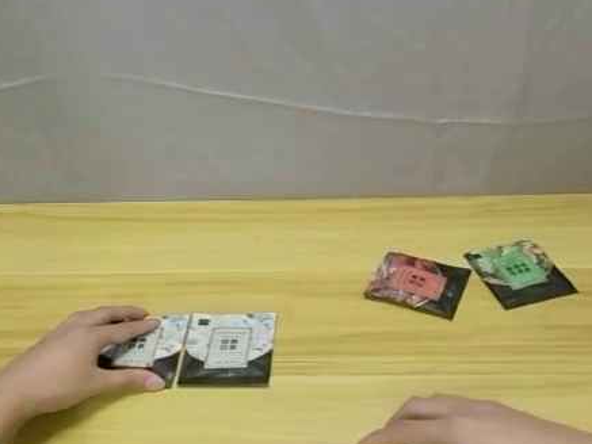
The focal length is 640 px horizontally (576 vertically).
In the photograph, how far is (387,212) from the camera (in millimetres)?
743

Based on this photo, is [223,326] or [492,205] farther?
[492,205]

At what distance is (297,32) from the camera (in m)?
0.634

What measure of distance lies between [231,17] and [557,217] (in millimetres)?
424

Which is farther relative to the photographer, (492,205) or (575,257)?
(492,205)

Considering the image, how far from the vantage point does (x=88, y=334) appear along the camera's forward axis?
54.0 centimetres

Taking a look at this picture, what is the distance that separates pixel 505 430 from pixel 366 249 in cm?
33.0

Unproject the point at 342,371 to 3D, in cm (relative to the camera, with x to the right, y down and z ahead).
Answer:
(4.2, 14.5, 56.9)

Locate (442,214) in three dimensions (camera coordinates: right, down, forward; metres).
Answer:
(0.168, -0.009, 0.734)

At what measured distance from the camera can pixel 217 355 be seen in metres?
0.583

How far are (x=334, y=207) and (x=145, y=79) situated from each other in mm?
260

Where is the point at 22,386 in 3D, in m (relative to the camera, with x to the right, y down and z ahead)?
(-0.201, 0.133, 0.483)

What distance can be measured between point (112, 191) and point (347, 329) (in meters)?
0.352

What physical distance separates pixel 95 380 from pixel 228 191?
31.1 cm

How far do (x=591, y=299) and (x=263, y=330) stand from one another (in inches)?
12.63

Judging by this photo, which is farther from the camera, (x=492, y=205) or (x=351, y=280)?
(x=492, y=205)

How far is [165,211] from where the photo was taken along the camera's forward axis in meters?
0.758

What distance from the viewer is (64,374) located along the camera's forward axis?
0.503m

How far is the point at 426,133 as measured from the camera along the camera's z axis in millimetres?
709

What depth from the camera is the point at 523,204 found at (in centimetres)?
73.8

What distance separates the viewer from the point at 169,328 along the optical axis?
61.8 cm
